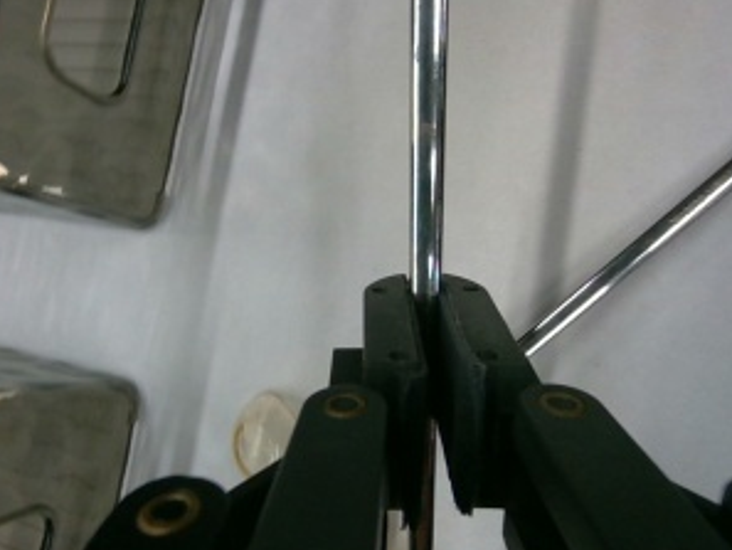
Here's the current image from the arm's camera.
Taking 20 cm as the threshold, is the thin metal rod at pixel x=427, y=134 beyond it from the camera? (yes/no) no
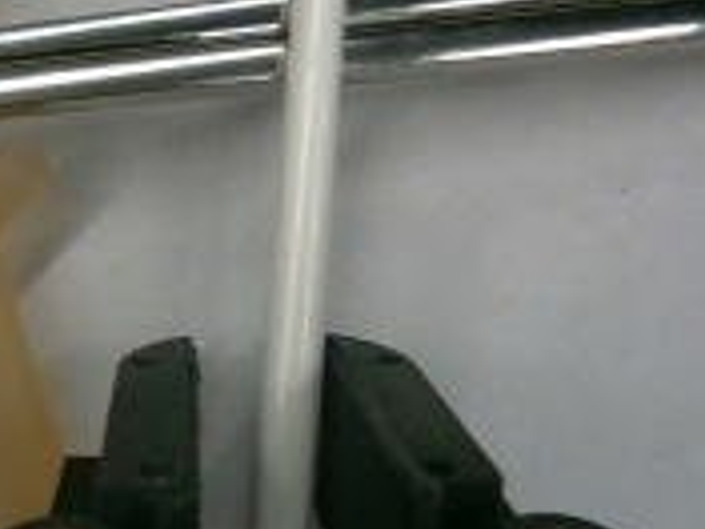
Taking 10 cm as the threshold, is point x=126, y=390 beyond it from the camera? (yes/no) no
